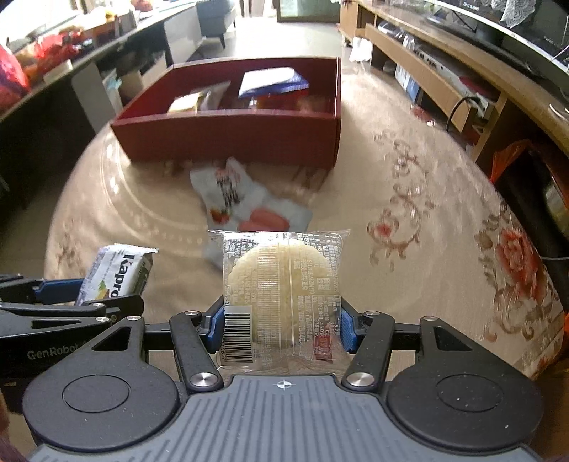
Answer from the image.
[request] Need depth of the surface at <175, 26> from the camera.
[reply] 843 mm
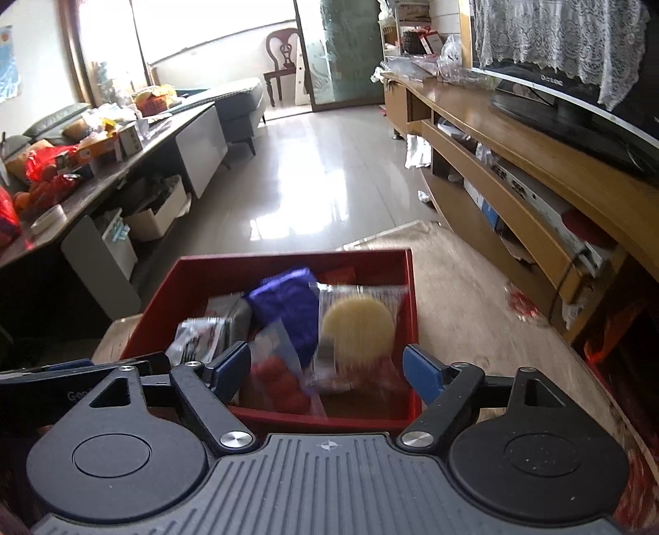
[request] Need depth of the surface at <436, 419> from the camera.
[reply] 64 mm
